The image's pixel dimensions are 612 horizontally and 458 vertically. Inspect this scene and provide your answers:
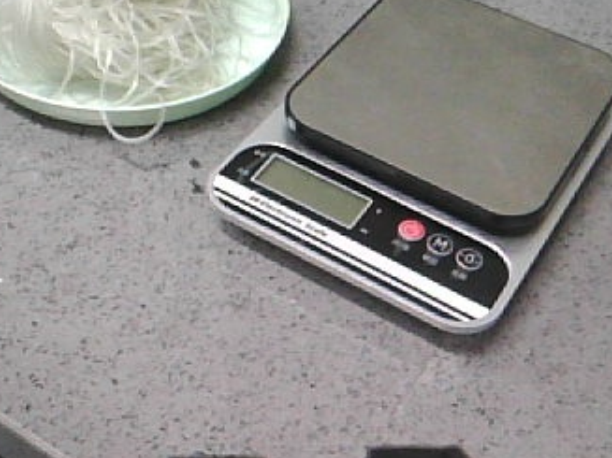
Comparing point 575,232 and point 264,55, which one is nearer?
point 575,232

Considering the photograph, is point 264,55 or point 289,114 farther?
point 264,55

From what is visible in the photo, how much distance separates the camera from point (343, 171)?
0.44m

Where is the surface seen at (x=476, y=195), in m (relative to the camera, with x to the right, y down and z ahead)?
(0.076, -0.015, 0.413)

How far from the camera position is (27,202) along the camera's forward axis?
43.6cm

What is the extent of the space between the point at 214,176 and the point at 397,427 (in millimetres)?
143

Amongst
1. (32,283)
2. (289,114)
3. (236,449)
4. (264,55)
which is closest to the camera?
(236,449)

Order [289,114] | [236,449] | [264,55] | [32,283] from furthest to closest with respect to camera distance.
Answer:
[264,55]
[289,114]
[32,283]
[236,449]

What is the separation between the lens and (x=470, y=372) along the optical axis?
39.1 centimetres

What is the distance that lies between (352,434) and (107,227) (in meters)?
0.15

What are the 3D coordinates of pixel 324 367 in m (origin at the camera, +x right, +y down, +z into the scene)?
(0.008, 0.059, 0.387)

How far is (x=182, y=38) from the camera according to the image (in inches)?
18.68

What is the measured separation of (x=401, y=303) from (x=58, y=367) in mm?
145

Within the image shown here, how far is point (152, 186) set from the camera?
45.0cm

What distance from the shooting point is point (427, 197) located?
0.42 meters

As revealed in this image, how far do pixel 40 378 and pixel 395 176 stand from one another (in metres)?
0.18

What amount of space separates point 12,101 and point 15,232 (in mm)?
93

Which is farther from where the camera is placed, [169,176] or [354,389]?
[169,176]

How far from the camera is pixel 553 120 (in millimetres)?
450

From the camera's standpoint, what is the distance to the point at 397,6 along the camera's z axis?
19.81 inches

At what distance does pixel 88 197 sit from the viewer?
442mm

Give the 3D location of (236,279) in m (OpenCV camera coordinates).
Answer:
(-0.031, 0.023, 0.415)

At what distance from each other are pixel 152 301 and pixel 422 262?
0.391 ft
